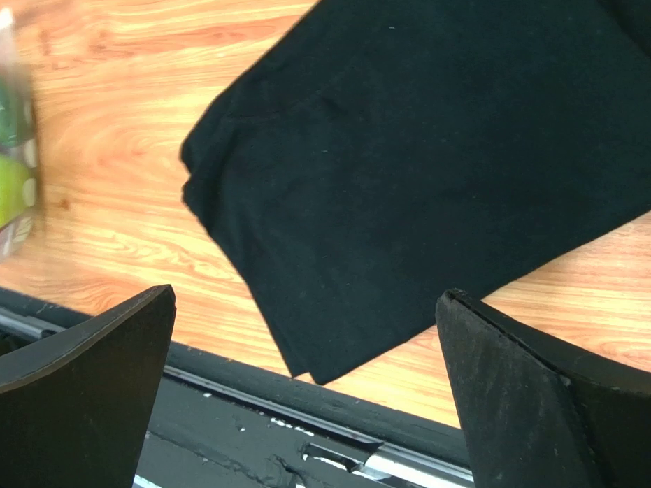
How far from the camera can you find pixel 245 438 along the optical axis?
387 millimetres

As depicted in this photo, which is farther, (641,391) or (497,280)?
(497,280)

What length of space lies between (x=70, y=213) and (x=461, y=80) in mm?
408

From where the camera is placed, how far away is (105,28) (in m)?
0.41

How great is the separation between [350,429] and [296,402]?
0.161 ft

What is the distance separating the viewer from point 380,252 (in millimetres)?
299

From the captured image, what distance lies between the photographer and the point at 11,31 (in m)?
0.47

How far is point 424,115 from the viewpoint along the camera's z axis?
0.906 feet

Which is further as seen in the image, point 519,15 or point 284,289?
point 284,289

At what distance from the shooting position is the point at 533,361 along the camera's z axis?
8.9cm

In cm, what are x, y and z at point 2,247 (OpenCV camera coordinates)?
(-35.1, 0.3, 46.9)

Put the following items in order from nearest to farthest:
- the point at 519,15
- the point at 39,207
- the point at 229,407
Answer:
the point at 519,15 < the point at 229,407 < the point at 39,207

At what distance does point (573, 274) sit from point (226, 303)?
0.845 feet

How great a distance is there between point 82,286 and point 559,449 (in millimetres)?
494

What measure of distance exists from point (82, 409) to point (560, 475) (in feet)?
0.30

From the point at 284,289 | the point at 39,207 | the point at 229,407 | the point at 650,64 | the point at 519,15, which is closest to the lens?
the point at 650,64

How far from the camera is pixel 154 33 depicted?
381 millimetres

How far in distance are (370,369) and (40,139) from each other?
0.42m

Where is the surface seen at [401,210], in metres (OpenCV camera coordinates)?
(0.048, -0.021, 0.291)

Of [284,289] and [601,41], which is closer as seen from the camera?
[601,41]

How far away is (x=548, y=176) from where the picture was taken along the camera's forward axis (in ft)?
0.82

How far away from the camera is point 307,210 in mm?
319

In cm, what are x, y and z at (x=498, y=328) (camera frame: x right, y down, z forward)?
(4.1, 2.0, 10.8)
